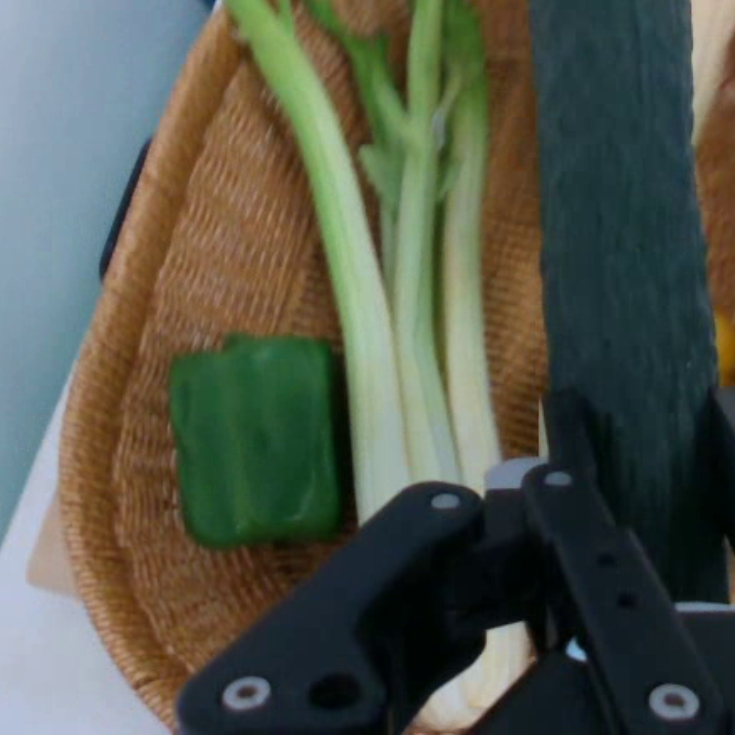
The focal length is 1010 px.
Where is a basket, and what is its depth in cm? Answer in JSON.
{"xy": [197, 249], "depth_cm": 42.6}
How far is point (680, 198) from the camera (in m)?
0.194
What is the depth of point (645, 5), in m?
0.204
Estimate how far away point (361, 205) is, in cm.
40.3
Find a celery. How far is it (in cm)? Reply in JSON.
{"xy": [405, 265], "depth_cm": 39.3}
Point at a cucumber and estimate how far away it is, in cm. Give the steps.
Location: (616, 232)
Opposite edges: (543, 269), (707, 258)
Apparent span = √((707 - 543)² + (269 - 258)²) = 164 px
Actual span ≈ 3.2 cm
Depth = focal length × actual span / apparent span = 1010 × 3.2 / 164 = 19.7 cm
